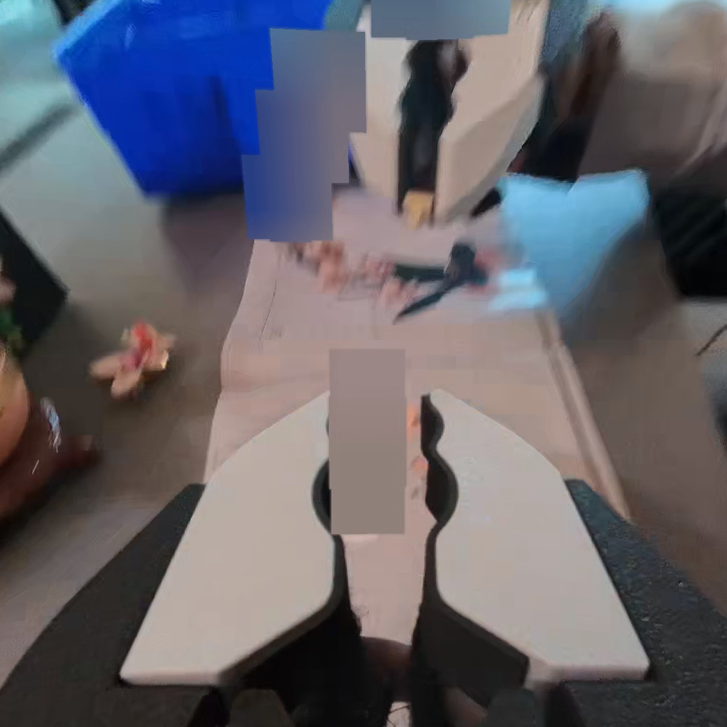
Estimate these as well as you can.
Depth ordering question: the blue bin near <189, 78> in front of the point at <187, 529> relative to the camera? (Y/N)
N
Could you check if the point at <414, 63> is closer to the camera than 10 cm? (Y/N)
N
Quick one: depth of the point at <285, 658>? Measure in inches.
It's roughly 2.5 in from the lens.
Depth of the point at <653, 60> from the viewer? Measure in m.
Maybe 0.264 m.
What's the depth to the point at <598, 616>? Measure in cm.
6.3 cm or so.
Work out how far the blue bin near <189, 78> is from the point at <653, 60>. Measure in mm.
roughly 279 mm
